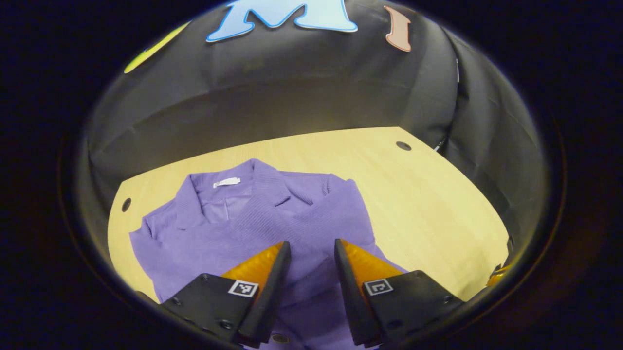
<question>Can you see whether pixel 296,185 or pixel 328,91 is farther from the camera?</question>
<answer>pixel 328,91</answer>
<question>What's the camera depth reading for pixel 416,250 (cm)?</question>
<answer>16.2</answer>
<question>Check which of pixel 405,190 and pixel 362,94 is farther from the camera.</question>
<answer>pixel 362,94</answer>
